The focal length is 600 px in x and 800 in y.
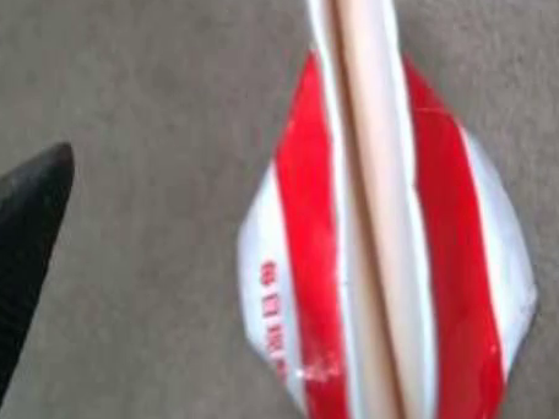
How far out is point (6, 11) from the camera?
0.297 metres

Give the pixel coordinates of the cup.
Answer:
[387,248]

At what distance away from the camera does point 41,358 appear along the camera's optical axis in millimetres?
236

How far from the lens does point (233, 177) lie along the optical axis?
250 millimetres

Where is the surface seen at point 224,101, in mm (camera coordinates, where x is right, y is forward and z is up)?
(-24, 262, 36)

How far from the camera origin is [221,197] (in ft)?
0.813

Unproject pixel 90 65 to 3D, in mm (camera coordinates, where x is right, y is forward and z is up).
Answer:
(-90, 279, 51)

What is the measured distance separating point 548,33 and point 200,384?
17.8cm

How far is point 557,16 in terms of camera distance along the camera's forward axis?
0.248 metres

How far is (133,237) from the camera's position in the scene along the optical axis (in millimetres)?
248

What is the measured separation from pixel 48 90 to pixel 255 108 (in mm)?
101

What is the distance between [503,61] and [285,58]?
9.4cm

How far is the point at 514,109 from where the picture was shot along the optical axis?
240mm

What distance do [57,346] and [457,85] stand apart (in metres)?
0.181

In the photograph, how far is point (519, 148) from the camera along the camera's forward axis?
235 mm
